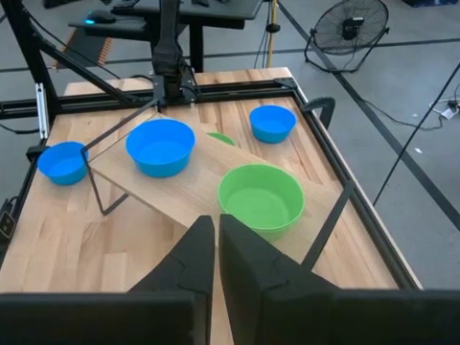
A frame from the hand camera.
the green bowl at (261, 196) depth estimate	18.7 inches
the blue mini bowl at (60, 164) span across	4.0 inches
depth at the blue mini bowl at (60, 164)	30.3 inches
